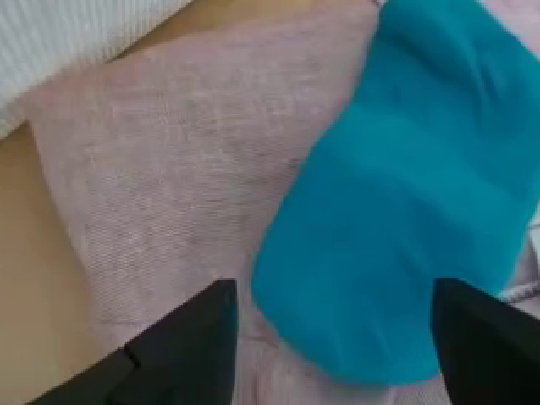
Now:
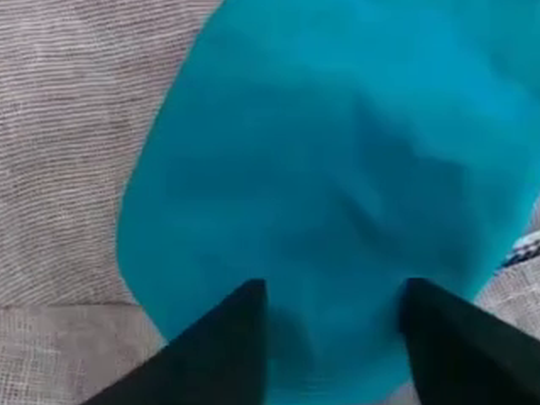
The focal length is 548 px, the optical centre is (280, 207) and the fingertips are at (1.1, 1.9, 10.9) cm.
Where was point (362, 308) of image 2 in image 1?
[411, 324]
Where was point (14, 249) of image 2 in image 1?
[187, 289]
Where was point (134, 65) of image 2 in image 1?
[256, 180]
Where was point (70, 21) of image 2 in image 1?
[219, 154]
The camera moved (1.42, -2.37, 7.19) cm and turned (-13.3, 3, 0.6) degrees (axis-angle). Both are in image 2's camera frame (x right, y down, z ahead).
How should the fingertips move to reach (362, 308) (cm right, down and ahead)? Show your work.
In image 1: (411, 324)
Lens distortion: small
Without the rotation = (411, 324) rotated by (13.3, -3, -0.6) degrees = (379, 193)
Parallax in y = 193 - 308 = -115 px
Pixels from centre = 193 - 207 = -14 px
Depth = (focal length * move down - pixels from centre * move ahead) / parallax = (548 * (-2.37) - (-14) * 7.19) / (-115) = (-1298.76 - (-100.66)) / (-115) = -1198.1 / (-115) = 10.4 cm
Right of the camera = (x - centre x) * depth / focal length = (362 - 280) * 10.4 / 548 = 1.6 cm
Down from the camera = (y - centre y) * depth / focal length = (308 - 207) * 10.4 / 548 = 1.9 cm
Offset = (right, down, depth) - fingertips = (1.6, 1.9, 10.4) - (1.1, 1.9, 10.9) = (0.5, 0.0, -0.5) cm
Would the fingertips close on that exact spot? yes
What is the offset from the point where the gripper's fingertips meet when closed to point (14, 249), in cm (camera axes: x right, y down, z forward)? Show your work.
In image 1: (187, 289)
Lens distortion: small
Without the rotation = (187, 289) rotated by (13.3, -3, -0.6) degrees = (158, 162)
Parallax in x = 158 - 14 = 144 px
Pixels from centre = 158 - 280 = -122 px
Depth = (focal length * move right - pixels from centre * move ahead) / parallax = (548 * 1.42 - (-122) * 7.19) / 144 = (778.16 - (-877.18)) / 144 = 1655.34 / 144 = 11.5 cm
Right of the camera = (x - centre x) * depth / focal length = (14 - 280) * 11.5 / 548 = -5.6 cm
Down from the camera = (y - centre y) * depth / focal length = (249 - 207) * 11.5 / 548 = 0.9 cm
Offset = (right, down, depth) - fingertips = (-5.6, 0.9, 11.5) - (1.1, 1.9, 10.9) = (-6.7, -1.0, 0.6) cm
Would the fingertips close on that exact spot? no
